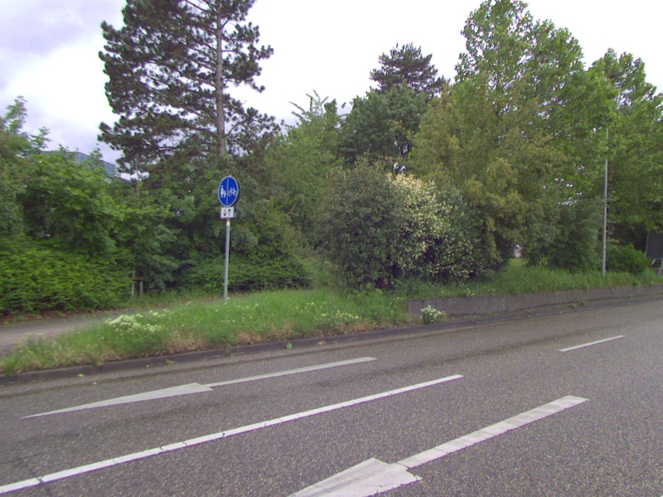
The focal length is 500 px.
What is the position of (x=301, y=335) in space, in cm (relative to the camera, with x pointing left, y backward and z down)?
(56, -951, 157)

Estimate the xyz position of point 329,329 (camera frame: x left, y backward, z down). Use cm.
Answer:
(3, -998, 155)

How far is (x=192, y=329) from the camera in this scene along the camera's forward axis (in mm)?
8384

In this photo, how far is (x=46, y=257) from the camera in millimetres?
12447

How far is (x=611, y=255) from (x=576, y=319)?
1098cm

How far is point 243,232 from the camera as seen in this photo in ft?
60.8

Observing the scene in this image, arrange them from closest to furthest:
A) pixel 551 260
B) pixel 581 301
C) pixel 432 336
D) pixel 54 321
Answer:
pixel 432 336, pixel 54 321, pixel 581 301, pixel 551 260

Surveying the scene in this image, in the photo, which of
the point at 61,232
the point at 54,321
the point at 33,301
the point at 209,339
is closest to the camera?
the point at 209,339

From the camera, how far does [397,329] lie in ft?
36.3

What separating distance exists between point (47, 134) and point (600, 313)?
16.9 metres

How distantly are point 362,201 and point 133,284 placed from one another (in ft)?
27.2

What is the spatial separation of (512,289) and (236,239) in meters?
9.68

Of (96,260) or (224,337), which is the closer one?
(224,337)

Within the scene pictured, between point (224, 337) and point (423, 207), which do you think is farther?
point (423, 207)

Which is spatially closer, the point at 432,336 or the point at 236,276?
the point at 432,336

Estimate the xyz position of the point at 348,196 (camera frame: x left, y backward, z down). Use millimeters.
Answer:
(-408, -11957, -1185)

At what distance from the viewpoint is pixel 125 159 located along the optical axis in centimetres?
2272

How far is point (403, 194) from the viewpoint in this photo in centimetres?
1281

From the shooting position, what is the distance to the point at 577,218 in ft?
66.3

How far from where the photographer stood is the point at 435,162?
57.4 feet

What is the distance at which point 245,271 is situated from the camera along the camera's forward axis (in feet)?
61.8

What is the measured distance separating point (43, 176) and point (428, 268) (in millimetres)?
10366

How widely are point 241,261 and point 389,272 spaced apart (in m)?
7.81
